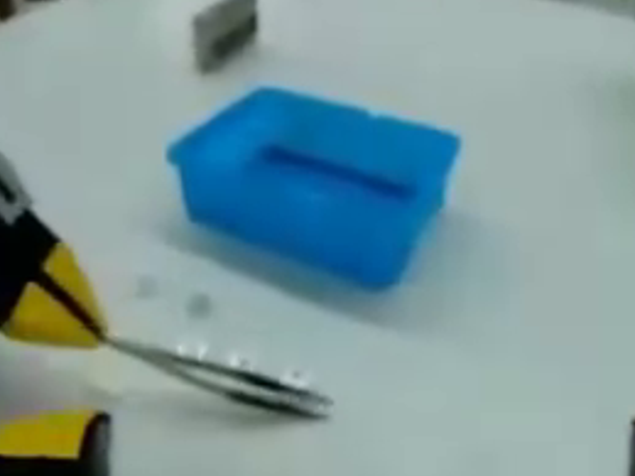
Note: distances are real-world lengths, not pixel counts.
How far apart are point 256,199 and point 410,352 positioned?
12.7cm

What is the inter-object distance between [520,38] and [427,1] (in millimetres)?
214

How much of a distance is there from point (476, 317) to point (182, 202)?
8.71 inches

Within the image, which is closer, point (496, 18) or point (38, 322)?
point (38, 322)

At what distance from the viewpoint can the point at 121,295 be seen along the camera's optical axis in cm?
30.5

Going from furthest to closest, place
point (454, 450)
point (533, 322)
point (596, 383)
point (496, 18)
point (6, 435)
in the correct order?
point (496, 18)
point (533, 322)
point (596, 383)
point (454, 450)
point (6, 435)

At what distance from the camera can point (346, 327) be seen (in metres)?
0.29

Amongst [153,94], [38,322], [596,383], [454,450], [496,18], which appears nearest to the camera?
[38,322]

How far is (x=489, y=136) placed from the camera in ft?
1.51

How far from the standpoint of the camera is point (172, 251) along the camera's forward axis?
0.34m

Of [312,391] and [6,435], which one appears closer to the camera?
[6,435]

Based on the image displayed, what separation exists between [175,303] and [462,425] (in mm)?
175

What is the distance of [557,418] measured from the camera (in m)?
0.24

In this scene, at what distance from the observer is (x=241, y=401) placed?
25.4 centimetres

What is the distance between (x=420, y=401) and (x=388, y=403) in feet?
0.05

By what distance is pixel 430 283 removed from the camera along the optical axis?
0.32 m

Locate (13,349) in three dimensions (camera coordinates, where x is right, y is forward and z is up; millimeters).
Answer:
(-179, 265, -71)

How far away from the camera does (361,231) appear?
28.4 centimetres

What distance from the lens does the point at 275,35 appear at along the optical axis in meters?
0.66

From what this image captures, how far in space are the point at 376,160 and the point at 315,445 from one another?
0.728ft

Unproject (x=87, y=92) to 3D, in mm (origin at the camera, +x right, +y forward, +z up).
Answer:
(-260, 523, 153)

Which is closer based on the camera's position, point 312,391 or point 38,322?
point 38,322

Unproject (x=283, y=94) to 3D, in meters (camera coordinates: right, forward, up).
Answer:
(-0.028, 0.399, 0.112)
